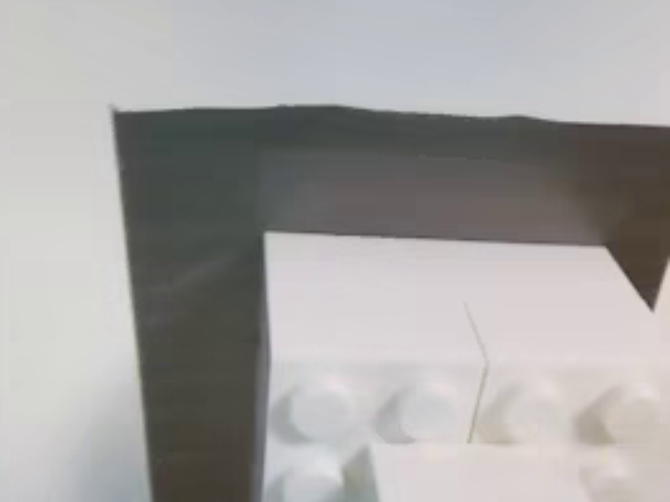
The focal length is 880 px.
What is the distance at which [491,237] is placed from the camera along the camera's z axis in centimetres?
7.8

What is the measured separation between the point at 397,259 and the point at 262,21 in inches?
0.83

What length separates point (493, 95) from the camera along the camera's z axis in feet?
0.239

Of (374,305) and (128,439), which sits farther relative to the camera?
(128,439)

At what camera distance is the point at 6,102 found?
0.069m

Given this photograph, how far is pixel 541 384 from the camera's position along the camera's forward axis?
2.39 inches

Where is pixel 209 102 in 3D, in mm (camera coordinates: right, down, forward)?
(-10, -11, 71)

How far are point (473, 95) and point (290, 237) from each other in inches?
0.74

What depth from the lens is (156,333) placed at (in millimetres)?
80

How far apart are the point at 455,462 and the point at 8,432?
0.045m

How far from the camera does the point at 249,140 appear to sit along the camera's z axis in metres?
0.072

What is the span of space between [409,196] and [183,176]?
1.9cm

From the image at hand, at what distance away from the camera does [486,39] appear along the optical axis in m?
0.071

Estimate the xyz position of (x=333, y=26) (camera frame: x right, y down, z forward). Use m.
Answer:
(0.000, -0.016, 0.069)

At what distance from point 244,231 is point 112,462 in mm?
29

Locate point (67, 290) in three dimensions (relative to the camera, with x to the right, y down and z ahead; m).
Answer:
(-0.023, 0.003, 0.077)

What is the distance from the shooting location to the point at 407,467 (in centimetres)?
6.0

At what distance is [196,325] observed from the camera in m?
0.080

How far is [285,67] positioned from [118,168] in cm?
1.6
